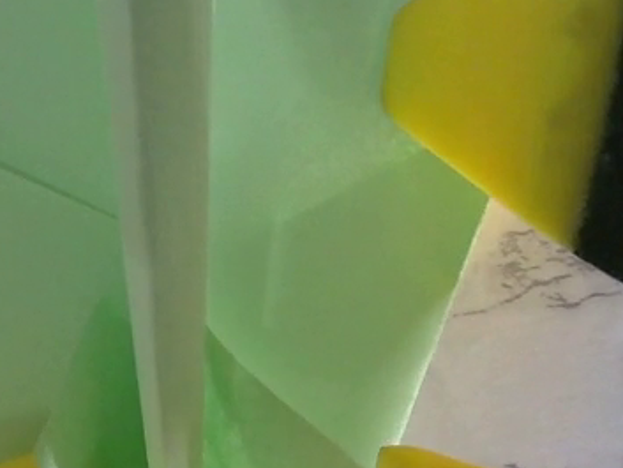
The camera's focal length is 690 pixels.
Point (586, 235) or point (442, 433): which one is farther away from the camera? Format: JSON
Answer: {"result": "point (442, 433)"}
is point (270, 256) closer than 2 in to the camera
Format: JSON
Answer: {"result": false}
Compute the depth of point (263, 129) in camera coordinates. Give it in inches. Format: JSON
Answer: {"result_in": 4.0}
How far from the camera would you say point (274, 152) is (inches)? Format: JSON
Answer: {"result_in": 4.0}
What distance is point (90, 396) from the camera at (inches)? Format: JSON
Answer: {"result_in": 3.6}
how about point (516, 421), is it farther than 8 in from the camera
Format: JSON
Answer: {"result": false}
